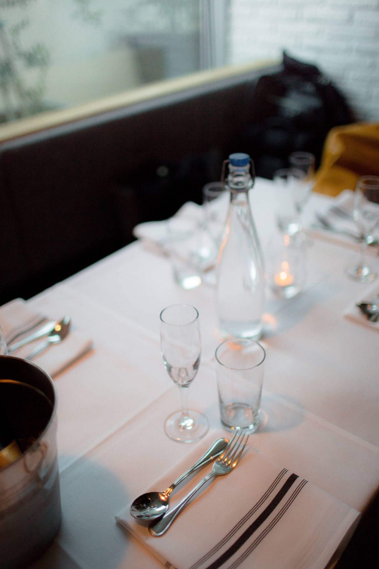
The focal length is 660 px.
the silver spoon at (162, 499) distance to camera:
75.9 centimetres
est. length of the wine glass at (182, 368):
17.5 centimetres
the glass water bottle overall length:
27.7 centimetres
front-most of the wine glass at (182, 368), the glass water bottle:
the wine glass
